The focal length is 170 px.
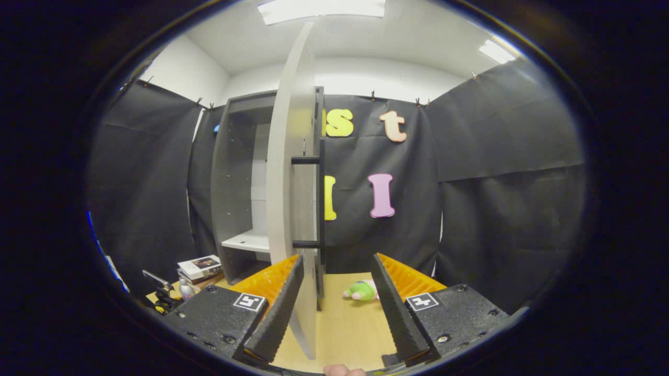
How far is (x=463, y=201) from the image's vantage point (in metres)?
0.794

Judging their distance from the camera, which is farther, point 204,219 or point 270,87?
point 270,87

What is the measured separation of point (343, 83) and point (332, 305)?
1694 millimetres

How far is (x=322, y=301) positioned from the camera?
0.618 m

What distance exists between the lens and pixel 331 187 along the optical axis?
1.007m

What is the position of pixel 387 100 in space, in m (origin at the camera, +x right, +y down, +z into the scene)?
(0.411, -0.822, 1.096)

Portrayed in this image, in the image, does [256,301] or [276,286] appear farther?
[276,286]

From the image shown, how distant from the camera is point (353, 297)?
596 millimetres

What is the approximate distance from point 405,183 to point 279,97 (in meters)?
1.014

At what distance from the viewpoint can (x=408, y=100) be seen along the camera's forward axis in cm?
110.7

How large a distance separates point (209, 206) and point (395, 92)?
172.4cm

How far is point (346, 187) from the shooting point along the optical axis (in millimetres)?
1013

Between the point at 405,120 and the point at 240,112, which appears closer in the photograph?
the point at 240,112

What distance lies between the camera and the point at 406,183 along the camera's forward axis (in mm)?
1012

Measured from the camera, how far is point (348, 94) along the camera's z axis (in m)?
1.091

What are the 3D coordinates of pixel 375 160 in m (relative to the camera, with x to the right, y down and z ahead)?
(0.257, -0.234, 1.039)

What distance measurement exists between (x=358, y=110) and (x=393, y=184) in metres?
0.648

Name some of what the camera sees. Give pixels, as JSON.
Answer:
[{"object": "books", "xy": [198, 266]}]
